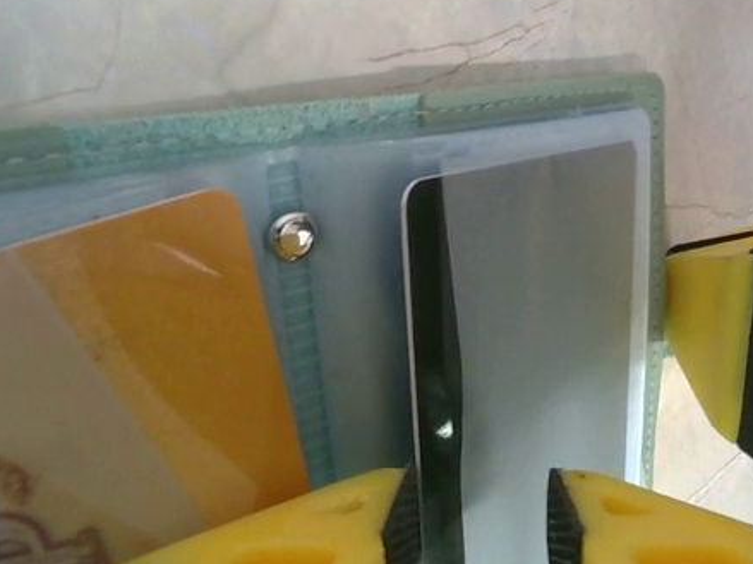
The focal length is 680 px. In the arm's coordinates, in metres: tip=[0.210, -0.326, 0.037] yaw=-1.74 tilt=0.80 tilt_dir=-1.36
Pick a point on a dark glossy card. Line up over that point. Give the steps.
Dark glossy card: pixel (541, 318)
Where the gripper would land: (424, 471)
Gap right in the image ≈ 0.026 m
Gap up in the image ≈ 0.019 m
Image right, in the arm's axes = (cos(yaw), sin(yaw)) = (cos(-1.74), sin(-1.74)) = (-0.168, -0.986)
Image up, in the arm's axes = (-sin(yaw), cos(yaw)) = (0.986, -0.168)
Move = gap right * image right + gap up * image up = 0.026 * (-0.168, -0.986) + 0.019 * (0.986, -0.168) = (0.014, -0.029) m
New position = tip + move = (0.210, -0.326) + (0.014, -0.029) = (0.224, -0.355) m
Length of the move = sqrt(0.014^2 + (-0.029)^2) = 0.032 m
Already lined up (within 0.02 m)? 0.032 >= 0.02, so no
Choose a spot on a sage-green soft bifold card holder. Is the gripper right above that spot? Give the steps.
Sage-green soft bifold card holder: pixel (369, 112)
Where the gripper would land: (424, 471)
Gap right in the image ≈ -0.004 m
Gap up in the image ≈ 0.053 m
Image right, in the arm's axes = (cos(yaw), sin(yaw)) = (cos(-1.74), sin(-1.74)) = (-0.168, -0.986)
Image up, in the arm's axes = (-sin(yaw), cos(yaw)) = (0.986, -0.168)
Move = gap right * image right + gap up * image up = -0.004 * (-0.168, -0.986) + 0.053 * (0.986, -0.168) = (0.053, -0.005) m
New position = tip + move = (0.210, -0.326) + (0.053, -0.005) = (0.263, -0.331) m
Length of the move = sqrt(0.053^2 + (-0.005)^2) = 0.053 m
Lined up (within 0.02 m)? 0.053 >= 0.02, so no
